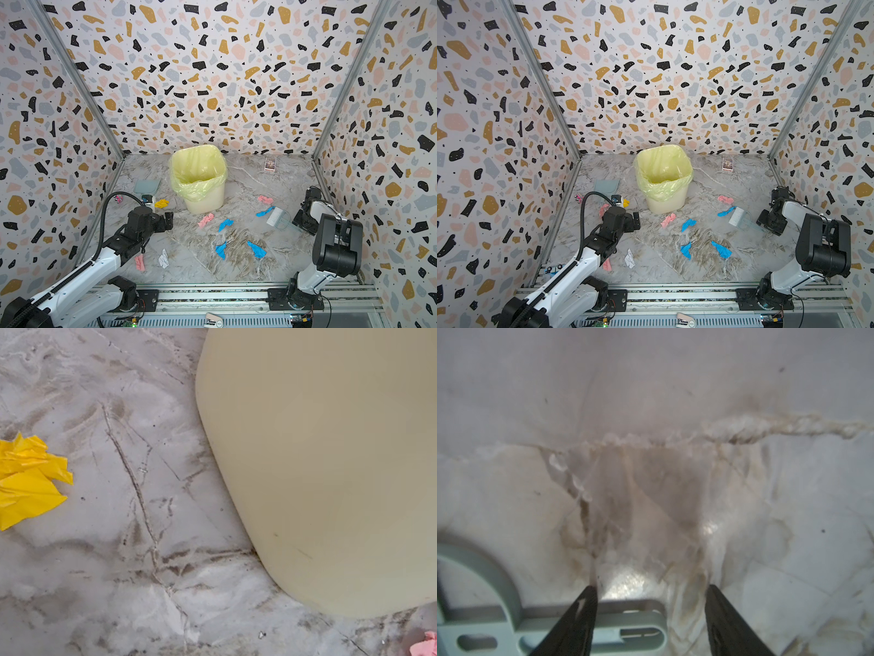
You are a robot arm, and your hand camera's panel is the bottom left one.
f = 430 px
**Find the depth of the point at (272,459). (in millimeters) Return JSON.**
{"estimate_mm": 206}

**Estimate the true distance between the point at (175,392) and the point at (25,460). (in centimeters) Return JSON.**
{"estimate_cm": 11.5}

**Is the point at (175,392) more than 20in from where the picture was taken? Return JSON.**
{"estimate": false}

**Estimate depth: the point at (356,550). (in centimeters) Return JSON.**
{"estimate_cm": 18.3}

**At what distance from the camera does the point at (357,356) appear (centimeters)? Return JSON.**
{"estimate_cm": 14.9}

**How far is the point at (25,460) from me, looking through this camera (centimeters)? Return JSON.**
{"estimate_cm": 21.0}

